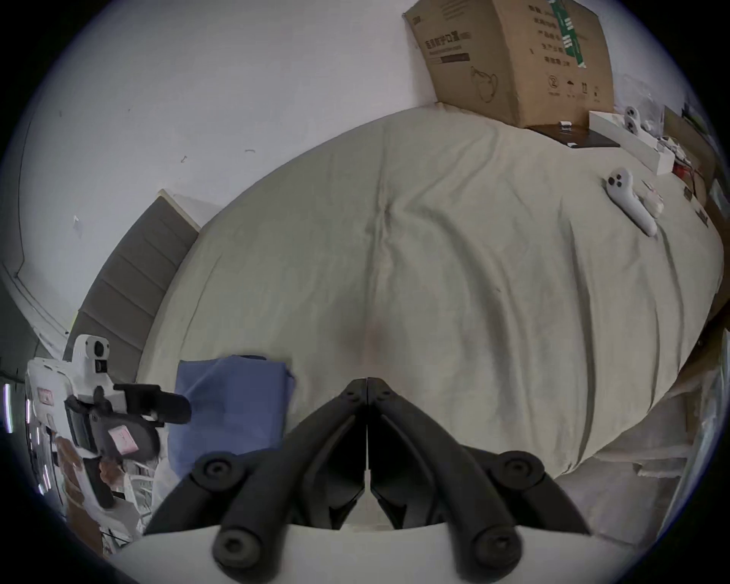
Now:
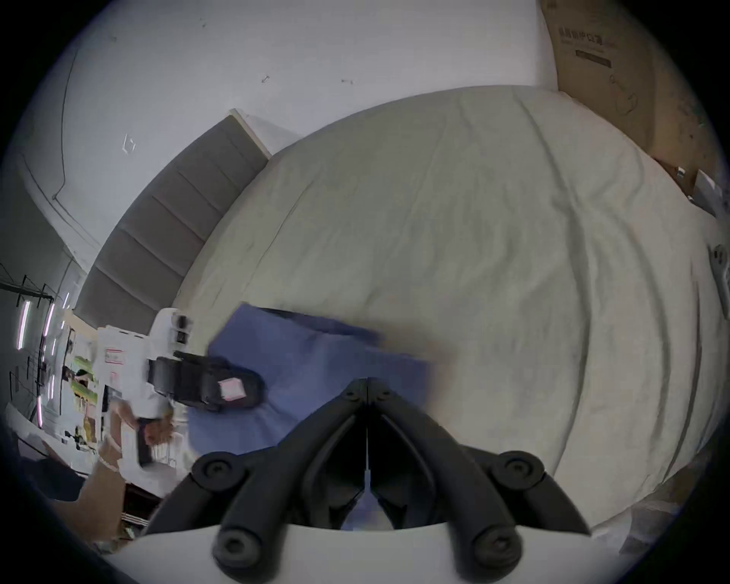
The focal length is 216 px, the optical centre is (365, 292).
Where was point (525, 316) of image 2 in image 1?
[320, 326]
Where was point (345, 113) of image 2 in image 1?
[253, 179]
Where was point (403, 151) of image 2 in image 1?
[277, 216]
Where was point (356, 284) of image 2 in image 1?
[234, 330]
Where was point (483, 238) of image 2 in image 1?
[303, 277]
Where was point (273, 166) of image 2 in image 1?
[202, 238]
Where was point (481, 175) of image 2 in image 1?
[318, 222]
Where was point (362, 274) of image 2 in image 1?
[238, 323]
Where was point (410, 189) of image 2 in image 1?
[271, 250]
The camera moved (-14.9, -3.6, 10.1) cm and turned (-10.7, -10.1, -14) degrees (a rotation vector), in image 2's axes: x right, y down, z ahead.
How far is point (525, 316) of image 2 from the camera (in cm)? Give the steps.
Match in image 1: (320, 326)
Lens distortion: too large to triangulate
Depth ≈ 15.3 cm
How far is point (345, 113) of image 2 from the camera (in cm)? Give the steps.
Match in image 1: (253, 179)
Lens distortion: too large to triangulate
Depth ≈ 77.3 cm
